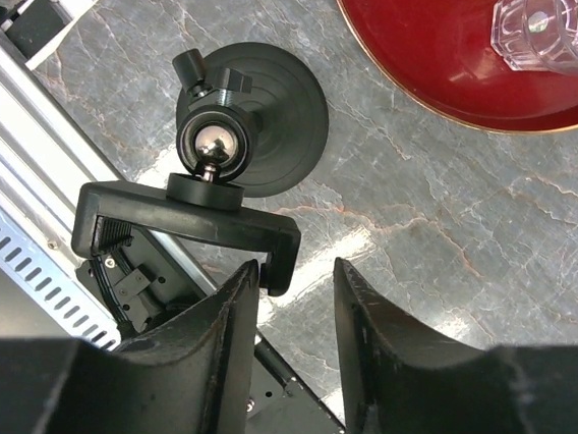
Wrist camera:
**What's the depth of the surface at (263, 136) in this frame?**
29 centimeters.

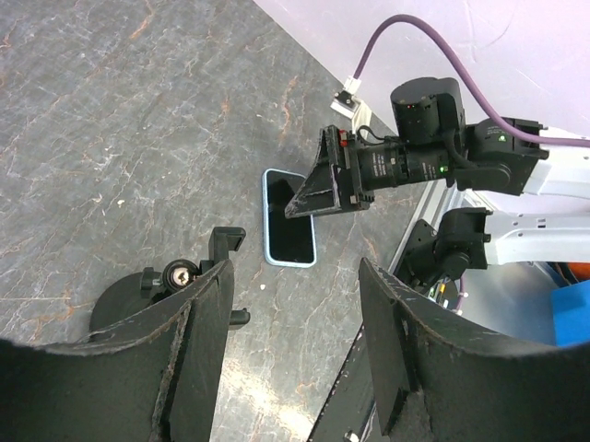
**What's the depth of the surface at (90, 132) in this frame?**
45 centimeters.

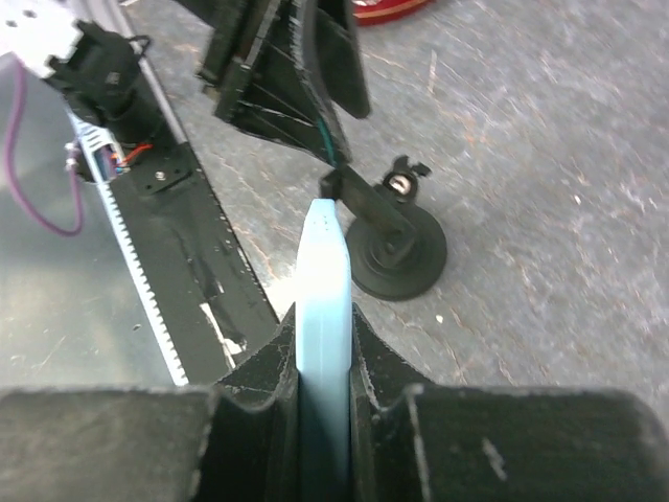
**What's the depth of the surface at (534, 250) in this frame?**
44 centimeters.

